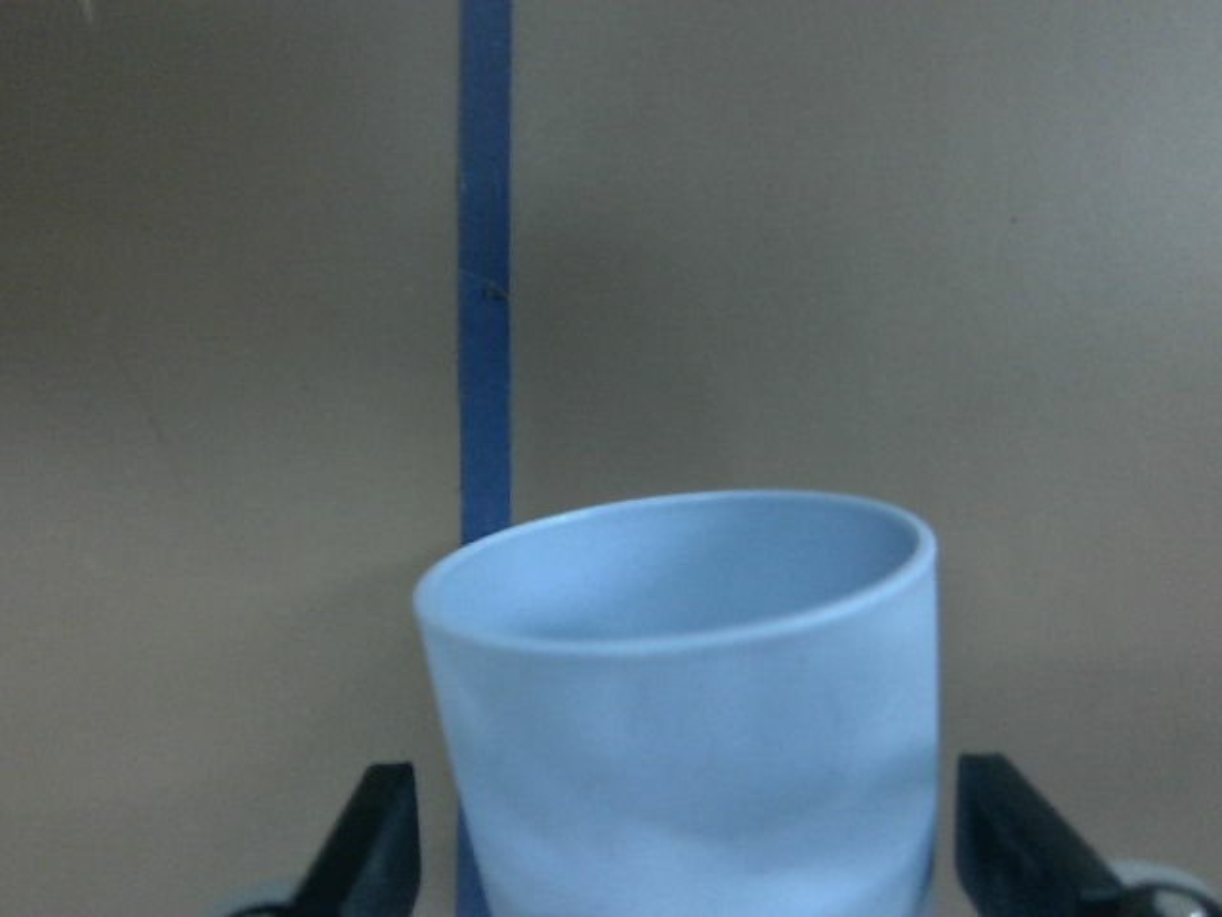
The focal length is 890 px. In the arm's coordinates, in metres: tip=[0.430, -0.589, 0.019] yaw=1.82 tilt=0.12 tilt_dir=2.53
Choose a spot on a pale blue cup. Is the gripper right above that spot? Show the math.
Pale blue cup: at (690, 707)
Where the gripper would land: (681, 780)
Gap right in the picture ~ -0.002 m
Gap up in the picture ~ 0.021 m
Picture right, in the arm's axes = (cos(yaw), sin(yaw)) = (cos(1.82), sin(1.82)) = (-0.247, 0.969)
Picture up, in the arm's axes = (-sin(yaw), cos(yaw)) = (-0.969, -0.247)
Move = gap right * picture right + gap up * picture up = -0.002 * (-0.247, 0.969) + 0.021 * (-0.969, -0.247) = (-0.020, -0.007) m
Goal = tip + move = (0.430, -0.589) + (-0.020, -0.007) = (0.410, -0.596) m
Distance to move = sqrt((-0.020)**2 + (-0.007)**2) = 0.021 m
Lined up (within 0.02 m)? 0.021 >= 0.02, so no
